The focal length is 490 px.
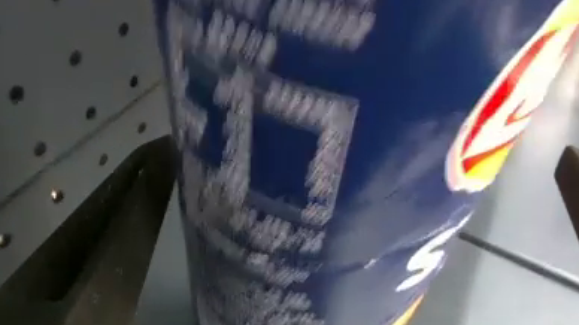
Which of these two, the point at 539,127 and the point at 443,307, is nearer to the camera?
the point at 443,307

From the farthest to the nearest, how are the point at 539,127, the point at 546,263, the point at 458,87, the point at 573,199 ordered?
1. the point at 539,127
2. the point at 546,263
3. the point at 573,199
4. the point at 458,87

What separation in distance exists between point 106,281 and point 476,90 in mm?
69

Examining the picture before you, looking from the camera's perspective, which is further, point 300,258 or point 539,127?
point 539,127

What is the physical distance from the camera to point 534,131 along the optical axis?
29.4 centimetres

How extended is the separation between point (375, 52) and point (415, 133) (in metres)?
0.014

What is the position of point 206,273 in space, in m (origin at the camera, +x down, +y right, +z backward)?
(0.022, -0.016, -0.098)

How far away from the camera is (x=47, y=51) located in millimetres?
161

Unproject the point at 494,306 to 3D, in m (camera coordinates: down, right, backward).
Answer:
(0.060, 0.086, -0.197)

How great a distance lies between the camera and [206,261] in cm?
9.6

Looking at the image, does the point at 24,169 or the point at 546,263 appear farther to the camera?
the point at 546,263

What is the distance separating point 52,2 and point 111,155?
2.86 inches

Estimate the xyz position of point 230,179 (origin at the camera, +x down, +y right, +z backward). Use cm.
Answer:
(0.3, -0.9, -7.6)

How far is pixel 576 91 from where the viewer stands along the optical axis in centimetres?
33.9

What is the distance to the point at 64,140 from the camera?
185 mm

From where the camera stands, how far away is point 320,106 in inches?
2.41

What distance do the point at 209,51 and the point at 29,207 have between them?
14.7 centimetres

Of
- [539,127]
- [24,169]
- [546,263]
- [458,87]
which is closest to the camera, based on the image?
[458,87]

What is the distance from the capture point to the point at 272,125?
6.5cm

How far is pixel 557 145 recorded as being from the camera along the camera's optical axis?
28.7 cm

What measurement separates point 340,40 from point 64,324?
0.058 metres

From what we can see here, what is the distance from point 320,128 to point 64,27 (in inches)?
5.19

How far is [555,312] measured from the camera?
0.649ft
